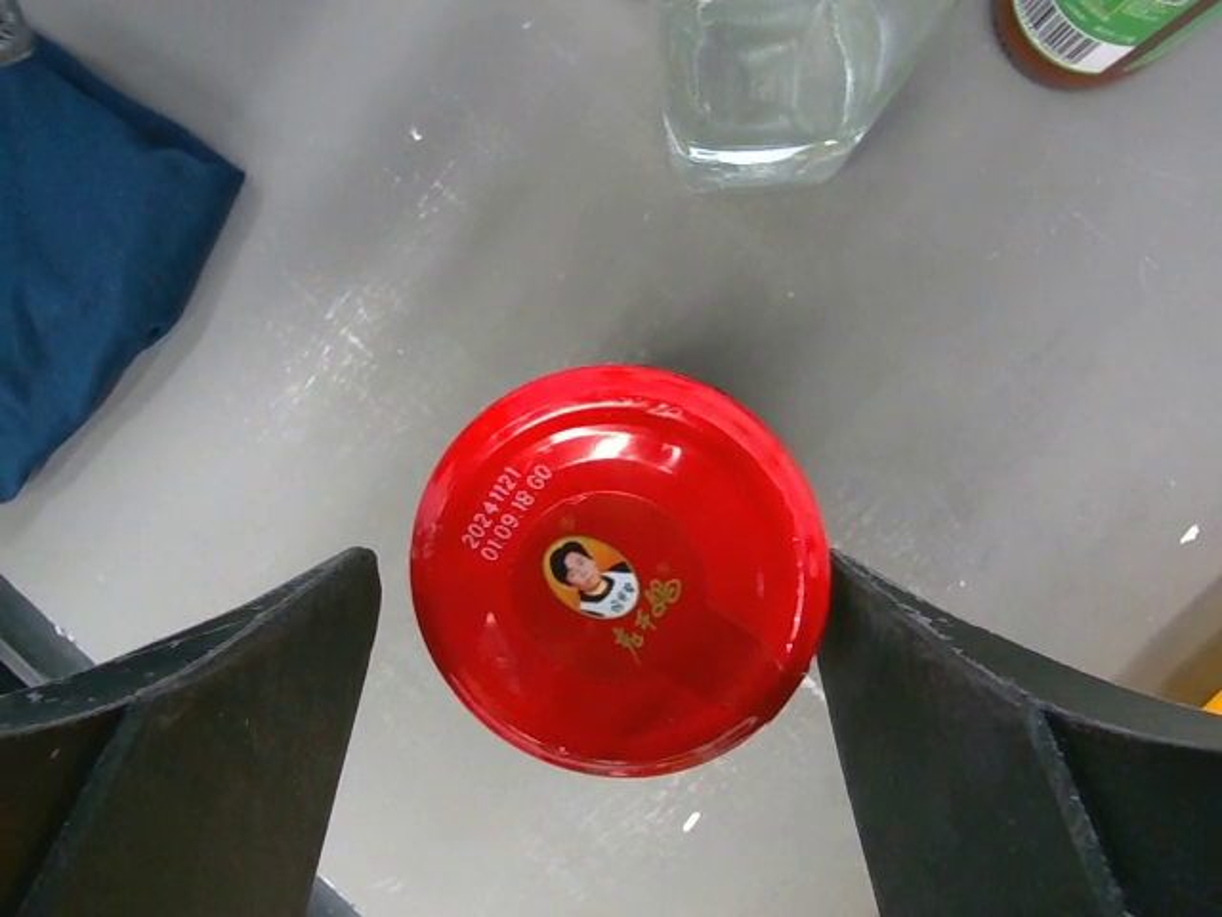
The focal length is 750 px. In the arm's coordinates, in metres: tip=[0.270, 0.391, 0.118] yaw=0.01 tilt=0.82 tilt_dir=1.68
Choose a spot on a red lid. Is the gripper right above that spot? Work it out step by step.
Red lid: pixel (621, 568)
Going straight down, the gripper lands at: (592, 566)
Error right in the image ≈ 0.008 m
Error up in the image ≈ 0.007 m
Image right, in the arm's axes = (cos(yaw), sin(yaw)) = (cos(0.01), sin(0.01)) = (1.000, 0.010)
Image up, in the arm's axes = (-sin(yaw), cos(yaw)) = (-0.010, 1.000)
Move = error right · image right + error up · image up = 0.008 · (1.000, 0.010) + 0.007 · (-0.010, 1.000) = (0.008, 0.007) m
Goal = tip + move = (0.270, 0.391) + (0.008, 0.007) = (0.278, 0.398) m
Length of the move = √(0.008² + 0.007²) = 0.011 m
Lined up (within 0.02 m)? 0.011 < 0.02, so yes
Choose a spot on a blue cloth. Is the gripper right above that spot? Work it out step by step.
Blue cloth: pixel (117, 201)
Going straight down, the gripper lands at: (592, 566)
Error right in the image ≈ -0.159 m
Error up in the image ≈ 0.096 m
Image right, in the arm's axes = (cos(yaw), sin(yaw)) = (cos(0.01), sin(0.01)) = (1.000, 0.010)
Image up, in the arm's axes = (-sin(yaw), cos(yaw)) = (-0.010, 1.000)
Move = error right · image right + error up · image up = -0.159 · (1.000, 0.010) + 0.096 · (-0.010, 1.000) = (-0.160, 0.094) m
Goal = tip + move = (0.270, 0.391) + (-0.160, 0.094) = (0.110, 0.485) m
Length of the move = √((-0.160)² + 0.094²) = 0.186 m
Lined up (within 0.02 m)? 0.186 ≥ 0.02, so no
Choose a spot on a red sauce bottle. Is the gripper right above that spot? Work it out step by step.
Red sauce bottle: pixel (1066, 42)
Going straight down, the gripper lands at: (592, 566)
Error right in the image ≈ 0.117 m
Error up in the image ≈ 0.131 m
Image right, in the arm's axes = (cos(yaw), sin(yaw)) = (cos(0.01), sin(0.01)) = (1.000, 0.010)
Image up, in the arm's axes = (-sin(yaw), cos(yaw)) = (-0.010, 1.000)
Move = error right · image right + error up · image up = 0.117 · (1.000, 0.010) + 0.131 · (-0.010, 1.000) = (0.116, 0.132) m
Goal = tip + move = (0.270, 0.391) + (0.116, 0.132) = (0.386, 0.523) m
Length of the move = √(0.116² + 0.132²) = 0.176 m
Lined up (within 0.02 m)? 0.176 ≥ 0.02, so no
